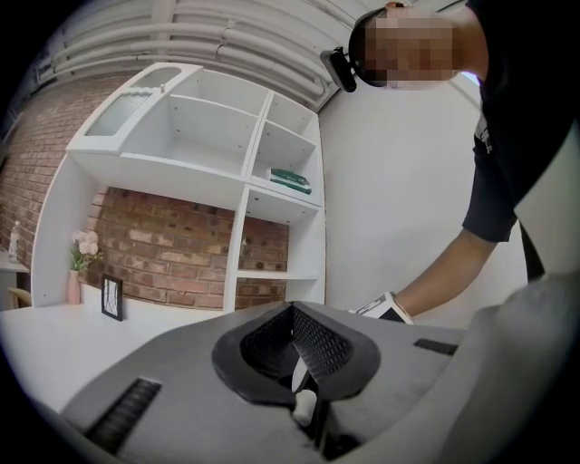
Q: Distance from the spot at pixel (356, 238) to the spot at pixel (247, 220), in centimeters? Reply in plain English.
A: The distance of the spot at pixel (247, 220) from the spot at pixel (356, 238) is about 60.2cm.
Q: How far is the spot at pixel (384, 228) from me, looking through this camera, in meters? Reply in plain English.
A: The camera is separated from the spot at pixel (384, 228) by 0.597m.
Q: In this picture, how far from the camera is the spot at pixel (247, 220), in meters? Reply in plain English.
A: In camera coordinates, the spot at pixel (247, 220) has a depth of 0.677m.
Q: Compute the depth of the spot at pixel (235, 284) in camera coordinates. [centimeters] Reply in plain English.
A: From where the picture was taken, the spot at pixel (235, 284) is about 31.1cm away.
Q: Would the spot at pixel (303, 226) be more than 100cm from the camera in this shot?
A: No.
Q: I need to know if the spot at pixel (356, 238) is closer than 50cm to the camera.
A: No.
